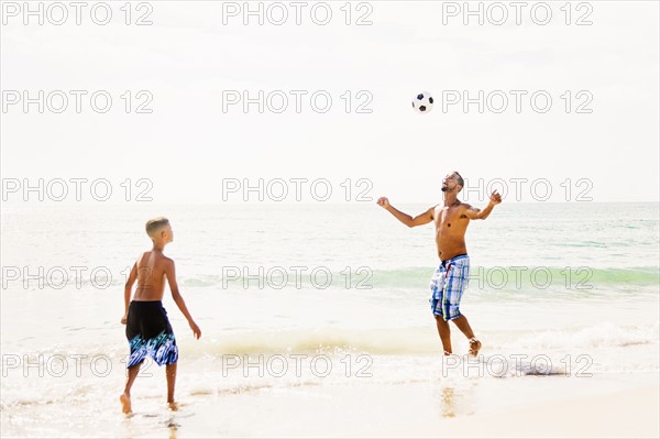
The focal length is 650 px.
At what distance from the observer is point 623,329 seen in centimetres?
942

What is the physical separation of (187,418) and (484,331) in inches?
234

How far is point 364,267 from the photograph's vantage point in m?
19.5

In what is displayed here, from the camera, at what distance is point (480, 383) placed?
619cm

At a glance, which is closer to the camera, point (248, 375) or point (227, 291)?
point (248, 375)

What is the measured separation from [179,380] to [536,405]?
3.44 metres

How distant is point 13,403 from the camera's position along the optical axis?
18.9 ft

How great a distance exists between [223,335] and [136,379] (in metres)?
2.74

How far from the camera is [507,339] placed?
9.20 meters

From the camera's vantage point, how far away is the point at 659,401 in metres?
5.24

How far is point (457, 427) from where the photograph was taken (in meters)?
4.56

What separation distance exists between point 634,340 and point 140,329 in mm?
6629

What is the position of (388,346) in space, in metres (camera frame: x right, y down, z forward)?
(0.81, 1.74, 8.91)

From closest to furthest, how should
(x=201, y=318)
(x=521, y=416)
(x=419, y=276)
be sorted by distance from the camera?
(x=521, y=416)
(x=201, y=318)
(x=419, y=276)

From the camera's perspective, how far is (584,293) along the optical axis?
15.0 m

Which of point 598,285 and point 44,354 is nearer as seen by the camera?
point 44,354

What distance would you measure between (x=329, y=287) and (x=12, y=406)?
413 inches

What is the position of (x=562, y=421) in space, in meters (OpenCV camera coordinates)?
(1.66, 1.44, 4.61)

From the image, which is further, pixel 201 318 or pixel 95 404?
pixel 201 318

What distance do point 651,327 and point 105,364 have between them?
308 inches

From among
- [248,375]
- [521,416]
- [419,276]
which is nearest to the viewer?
[521,416]

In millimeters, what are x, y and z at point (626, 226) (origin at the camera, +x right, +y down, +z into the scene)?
(18953, 422, 41375)

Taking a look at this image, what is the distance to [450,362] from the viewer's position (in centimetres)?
709
